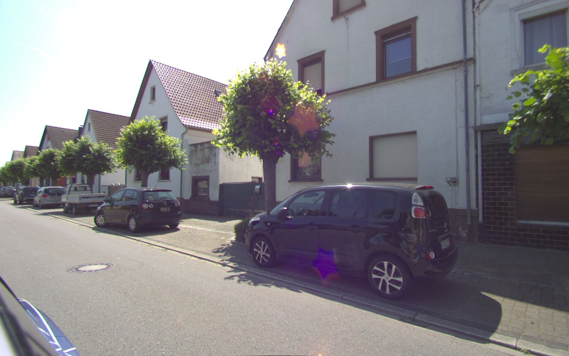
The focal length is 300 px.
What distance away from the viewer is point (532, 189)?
745 cm

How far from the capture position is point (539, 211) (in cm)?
736

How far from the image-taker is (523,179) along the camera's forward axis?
24.8 feet

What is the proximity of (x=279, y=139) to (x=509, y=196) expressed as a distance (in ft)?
20.3

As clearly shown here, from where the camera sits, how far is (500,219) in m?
7.66

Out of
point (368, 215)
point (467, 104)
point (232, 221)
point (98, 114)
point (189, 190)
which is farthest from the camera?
point (98, 114)

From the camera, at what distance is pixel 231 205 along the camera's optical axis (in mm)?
15245

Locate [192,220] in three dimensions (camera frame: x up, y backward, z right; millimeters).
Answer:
(-2011, -14004, -4139)

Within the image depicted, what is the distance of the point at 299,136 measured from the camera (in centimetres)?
812

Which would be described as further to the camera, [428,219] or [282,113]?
[282,113]

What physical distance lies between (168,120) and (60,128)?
1470 inches

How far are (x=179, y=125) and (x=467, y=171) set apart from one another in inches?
628

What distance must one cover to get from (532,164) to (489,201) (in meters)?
1.33

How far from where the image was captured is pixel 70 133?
46015 mm

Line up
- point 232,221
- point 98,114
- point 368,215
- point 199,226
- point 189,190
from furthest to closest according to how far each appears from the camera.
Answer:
point 98,114
point 189,190
point 232,221
point 199,226
point 368,215

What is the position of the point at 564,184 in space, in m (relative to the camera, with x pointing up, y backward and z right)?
(-0.18, -7.08, 6.80)

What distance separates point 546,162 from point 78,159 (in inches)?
944

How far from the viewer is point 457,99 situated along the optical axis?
8.48 m

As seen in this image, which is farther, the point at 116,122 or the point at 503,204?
the point at 116,122

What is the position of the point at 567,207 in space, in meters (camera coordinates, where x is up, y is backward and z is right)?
(-0.70, -7.01, 6.82)

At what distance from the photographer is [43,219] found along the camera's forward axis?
49.1ft

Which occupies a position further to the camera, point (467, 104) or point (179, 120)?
point (179, 120)

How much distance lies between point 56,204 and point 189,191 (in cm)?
1229
